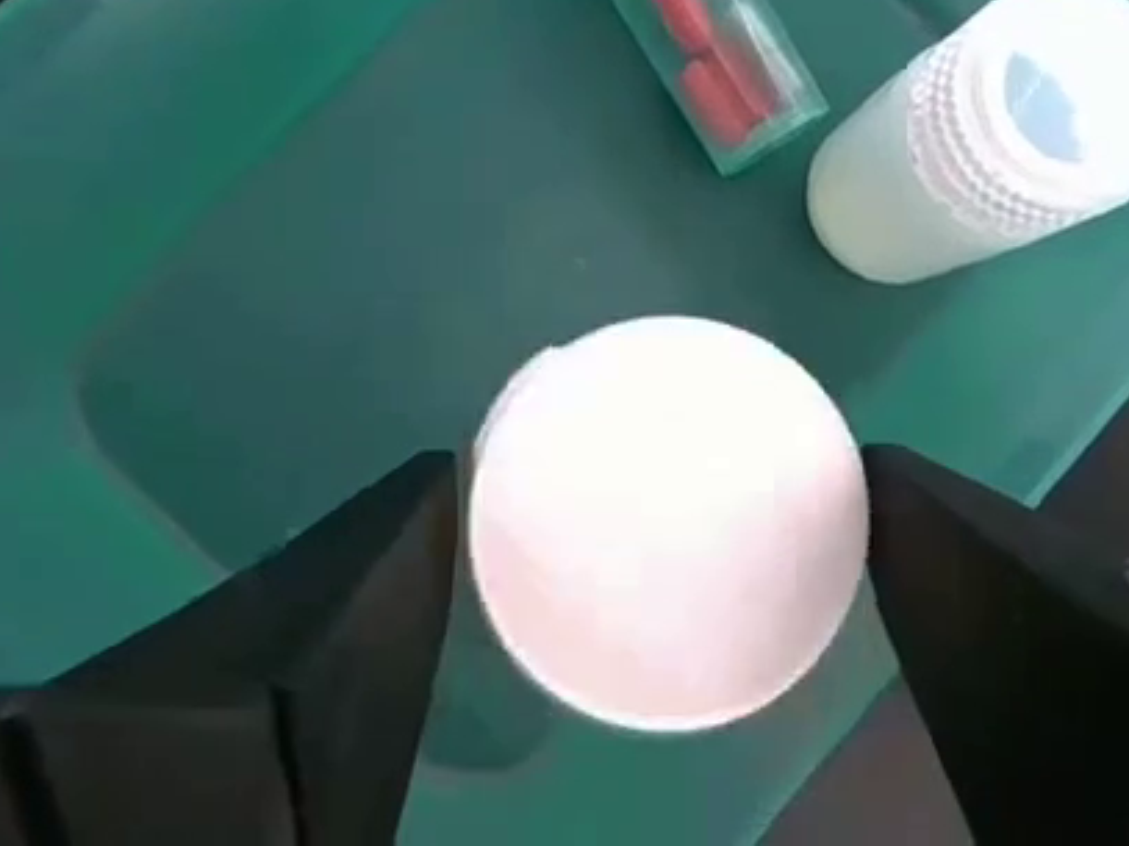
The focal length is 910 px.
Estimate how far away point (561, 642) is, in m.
0.092
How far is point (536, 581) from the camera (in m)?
0.092
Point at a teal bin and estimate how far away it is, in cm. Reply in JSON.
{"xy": [292, 167], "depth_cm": 16.3}
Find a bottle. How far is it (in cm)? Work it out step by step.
Pixel: (1019, 134)
Edge pixels: (943, 39), (1042, 238)
Span in the image = sqrt((1042 - 943)^2 + (238 - 39)^2) = 222 px
Real span: about 3.0 cm
Depth = focal length * real span / span in the image = 910 * 3.0 / 222 = 12.3 cm
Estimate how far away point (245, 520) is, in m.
0.159
